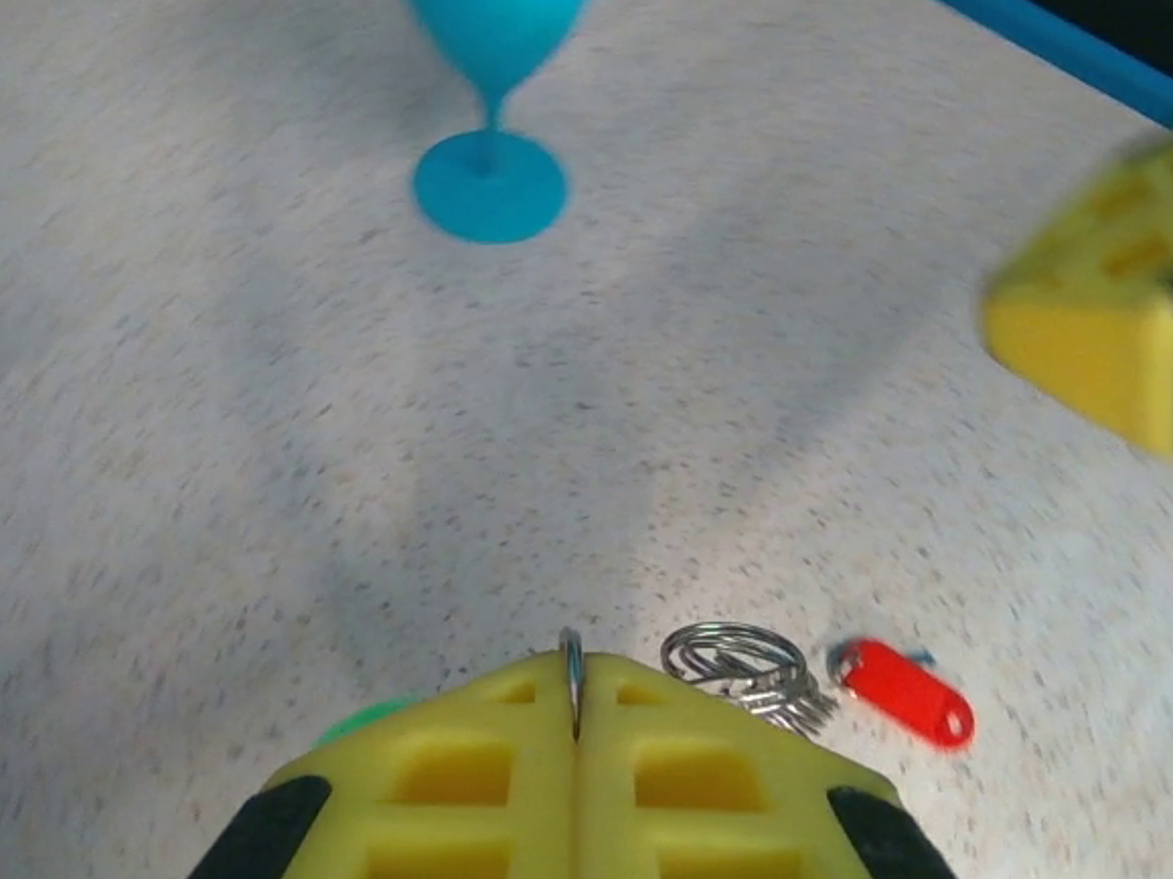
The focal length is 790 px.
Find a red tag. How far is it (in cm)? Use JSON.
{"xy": [872, 669], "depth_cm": 27.0}
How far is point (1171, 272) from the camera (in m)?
0.12
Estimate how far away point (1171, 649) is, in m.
0.29
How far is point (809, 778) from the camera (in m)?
0.06
